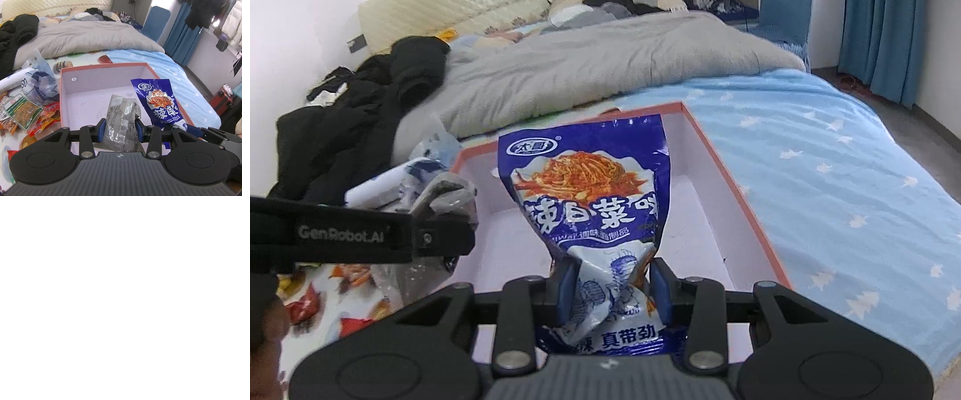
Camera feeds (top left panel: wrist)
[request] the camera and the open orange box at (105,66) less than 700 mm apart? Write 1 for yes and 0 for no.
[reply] 1
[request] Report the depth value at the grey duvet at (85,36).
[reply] about 577 mm
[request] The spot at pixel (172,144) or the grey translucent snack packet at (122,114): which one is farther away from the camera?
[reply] the grey translucent snack packet at (122,114)
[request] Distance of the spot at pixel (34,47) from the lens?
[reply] about 407 mm
